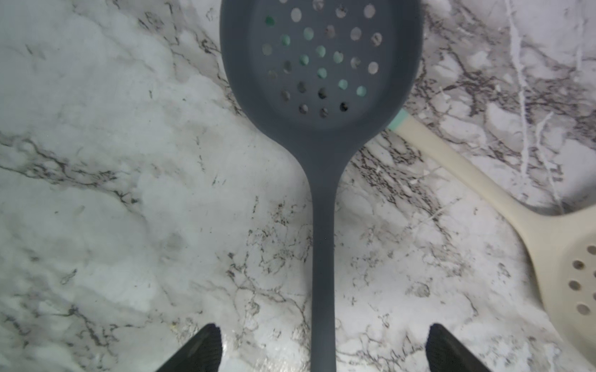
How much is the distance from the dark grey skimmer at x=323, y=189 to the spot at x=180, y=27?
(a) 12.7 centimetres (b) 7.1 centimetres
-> (a)
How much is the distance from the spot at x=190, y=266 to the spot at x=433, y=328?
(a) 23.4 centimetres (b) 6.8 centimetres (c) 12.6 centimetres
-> (c)
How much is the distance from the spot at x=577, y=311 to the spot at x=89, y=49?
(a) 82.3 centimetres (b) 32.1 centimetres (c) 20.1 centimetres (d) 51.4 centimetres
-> (b)
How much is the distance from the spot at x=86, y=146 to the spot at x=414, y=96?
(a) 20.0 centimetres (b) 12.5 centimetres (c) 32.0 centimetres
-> (a)
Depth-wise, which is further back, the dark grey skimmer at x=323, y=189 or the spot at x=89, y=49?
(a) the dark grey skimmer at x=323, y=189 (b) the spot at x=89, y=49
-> (b)
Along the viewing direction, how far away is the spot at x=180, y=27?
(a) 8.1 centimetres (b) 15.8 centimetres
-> (b)
